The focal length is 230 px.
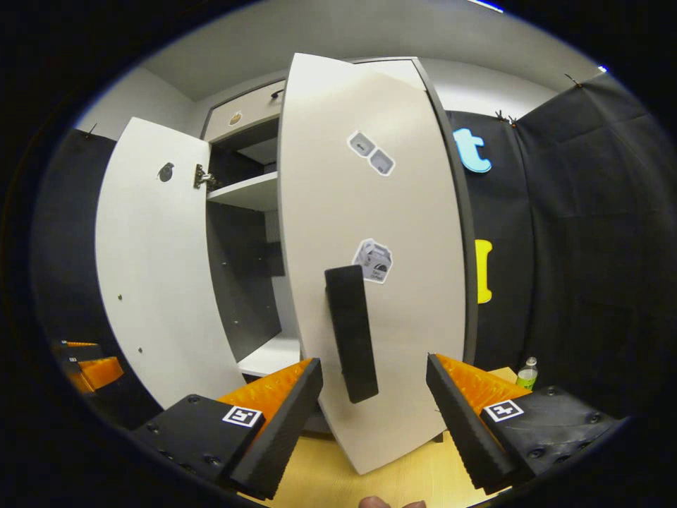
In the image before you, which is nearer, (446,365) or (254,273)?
(446,365)

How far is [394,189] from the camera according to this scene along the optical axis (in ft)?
0.890

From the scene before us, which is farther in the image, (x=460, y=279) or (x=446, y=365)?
(x=460, y=279)

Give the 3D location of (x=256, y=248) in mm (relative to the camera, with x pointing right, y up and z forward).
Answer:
(-245, 21, 642)

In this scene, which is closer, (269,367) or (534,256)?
(269,367)

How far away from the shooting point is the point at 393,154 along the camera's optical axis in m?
0.272

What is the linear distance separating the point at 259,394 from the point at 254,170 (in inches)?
26.50

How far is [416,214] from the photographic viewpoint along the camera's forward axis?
281mm

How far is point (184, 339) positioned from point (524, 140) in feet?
5.203

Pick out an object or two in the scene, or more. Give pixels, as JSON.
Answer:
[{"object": "black handle", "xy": [352, 331]}]

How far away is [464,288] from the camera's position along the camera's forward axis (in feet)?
0.993

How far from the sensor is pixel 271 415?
2.83 inches

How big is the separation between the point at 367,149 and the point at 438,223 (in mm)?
150

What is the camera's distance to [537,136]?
63.7 cm

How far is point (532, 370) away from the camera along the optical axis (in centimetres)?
38.3

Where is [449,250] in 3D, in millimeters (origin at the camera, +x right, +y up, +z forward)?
(159, 6, 296)

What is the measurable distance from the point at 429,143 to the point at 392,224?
17.3cm

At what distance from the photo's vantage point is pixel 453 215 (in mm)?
299
